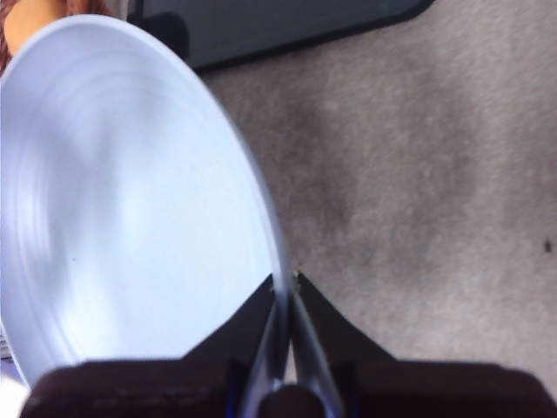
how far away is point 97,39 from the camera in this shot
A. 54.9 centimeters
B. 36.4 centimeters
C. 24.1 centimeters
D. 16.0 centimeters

D.

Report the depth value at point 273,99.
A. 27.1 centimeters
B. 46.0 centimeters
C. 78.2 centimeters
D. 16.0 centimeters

A.

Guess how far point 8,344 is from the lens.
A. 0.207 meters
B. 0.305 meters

A.

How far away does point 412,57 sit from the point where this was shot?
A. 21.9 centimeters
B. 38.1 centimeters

A.

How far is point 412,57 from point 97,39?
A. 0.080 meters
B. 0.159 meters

B.

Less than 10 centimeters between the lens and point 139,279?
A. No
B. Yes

A.

